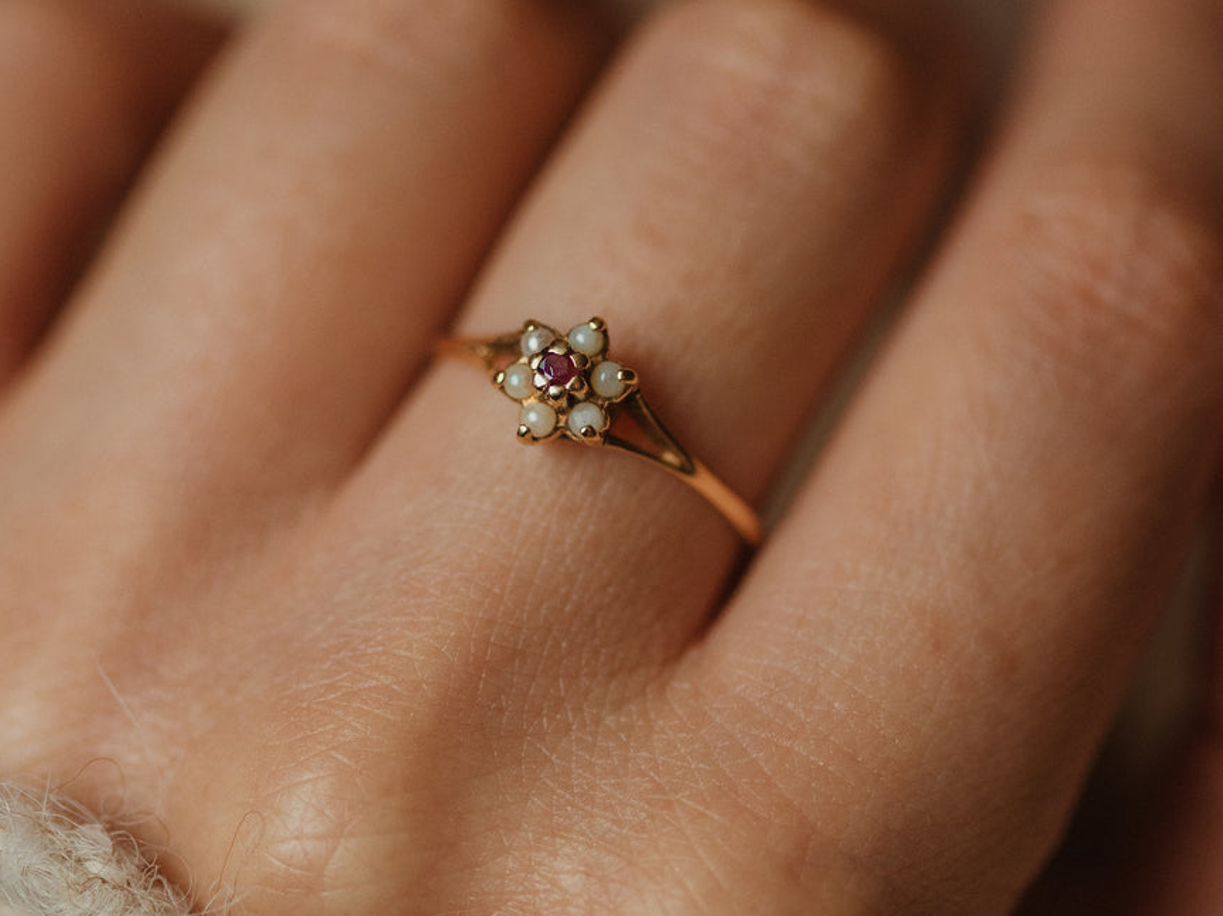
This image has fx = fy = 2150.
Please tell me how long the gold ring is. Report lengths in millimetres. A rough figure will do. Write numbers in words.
nineteen millimetres
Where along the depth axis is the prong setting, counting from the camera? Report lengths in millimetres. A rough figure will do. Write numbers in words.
one hundred ten millimetres
